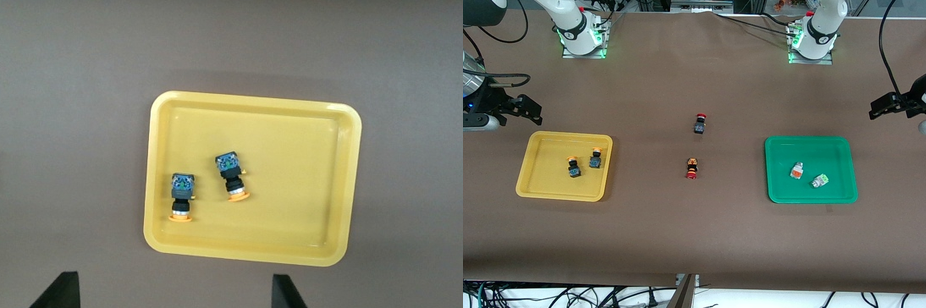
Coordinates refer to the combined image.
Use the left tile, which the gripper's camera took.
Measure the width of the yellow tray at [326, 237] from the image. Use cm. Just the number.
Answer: 33.5
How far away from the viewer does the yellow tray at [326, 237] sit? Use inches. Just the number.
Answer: 21.8
